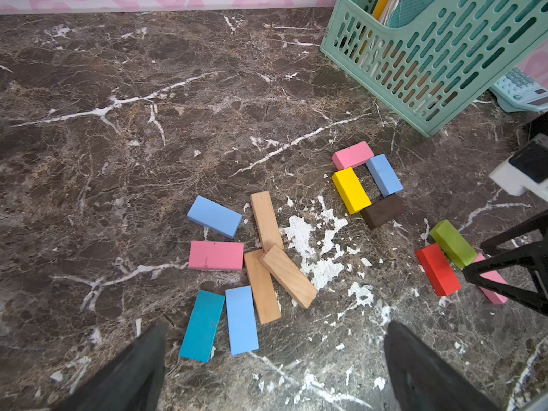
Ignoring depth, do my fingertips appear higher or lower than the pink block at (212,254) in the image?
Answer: lower
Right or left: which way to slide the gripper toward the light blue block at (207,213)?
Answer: left
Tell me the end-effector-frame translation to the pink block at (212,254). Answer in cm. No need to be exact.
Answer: 7 cm left, 8 cm down, 15 cm forward
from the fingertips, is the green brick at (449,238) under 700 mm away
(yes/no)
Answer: yes
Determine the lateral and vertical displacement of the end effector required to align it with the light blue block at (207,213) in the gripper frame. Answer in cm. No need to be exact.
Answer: 8 cm left, 5 cm down
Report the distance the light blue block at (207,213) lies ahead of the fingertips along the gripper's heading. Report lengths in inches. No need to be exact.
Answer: approximately 7 in
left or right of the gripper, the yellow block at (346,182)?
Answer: right
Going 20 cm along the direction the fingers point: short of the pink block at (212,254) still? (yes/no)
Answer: no
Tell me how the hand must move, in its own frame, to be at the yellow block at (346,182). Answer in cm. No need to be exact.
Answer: 10 cm right, 3 cm down, 25 cm forward
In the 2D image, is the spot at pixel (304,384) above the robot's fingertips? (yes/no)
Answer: no
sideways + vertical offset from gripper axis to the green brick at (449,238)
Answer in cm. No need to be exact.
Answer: 24 cm right, 9 cm down
